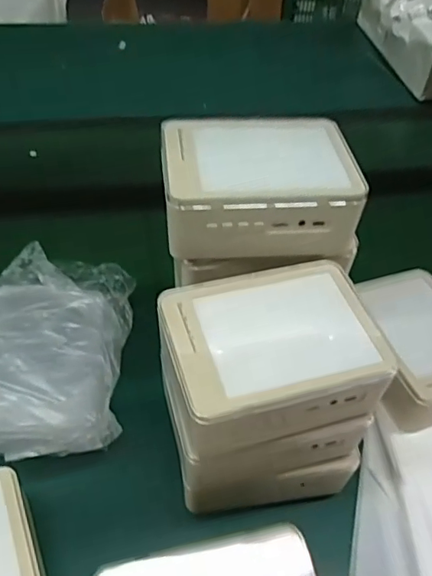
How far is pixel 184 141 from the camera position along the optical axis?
394 millimetres

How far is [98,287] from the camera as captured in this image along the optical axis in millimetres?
549

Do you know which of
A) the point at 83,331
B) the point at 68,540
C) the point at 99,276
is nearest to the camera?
the point at 68,540

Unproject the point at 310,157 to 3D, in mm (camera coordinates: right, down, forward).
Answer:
(70, -97, 392)

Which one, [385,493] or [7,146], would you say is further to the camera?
[7,146]

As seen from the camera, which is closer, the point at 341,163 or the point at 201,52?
the point at 341,163

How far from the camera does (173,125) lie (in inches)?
15.93

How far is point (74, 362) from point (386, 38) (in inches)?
36.69

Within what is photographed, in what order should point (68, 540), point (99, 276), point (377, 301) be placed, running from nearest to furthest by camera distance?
point (68, 540), point (99, 276), point (377, 301)

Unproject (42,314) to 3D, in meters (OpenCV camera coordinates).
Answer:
(-0.161, 0.025, 0.485)

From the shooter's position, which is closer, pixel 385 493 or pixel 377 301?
pixel 385 493

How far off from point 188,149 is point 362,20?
98.3 centimetres

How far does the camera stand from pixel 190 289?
14.79 inches

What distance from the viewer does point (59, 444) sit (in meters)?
0.412

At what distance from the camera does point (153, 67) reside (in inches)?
36.60

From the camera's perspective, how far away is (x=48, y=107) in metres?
0.873

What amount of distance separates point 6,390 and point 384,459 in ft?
1.094

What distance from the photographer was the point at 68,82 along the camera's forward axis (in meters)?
0.907

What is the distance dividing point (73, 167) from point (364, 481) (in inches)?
27.15

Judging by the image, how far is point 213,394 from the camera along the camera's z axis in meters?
0.315

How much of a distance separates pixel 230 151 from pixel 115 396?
0.794ft

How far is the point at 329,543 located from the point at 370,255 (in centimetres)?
114.2

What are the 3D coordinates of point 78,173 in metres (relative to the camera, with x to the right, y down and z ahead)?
(-0.235, -0.195, 0.903)
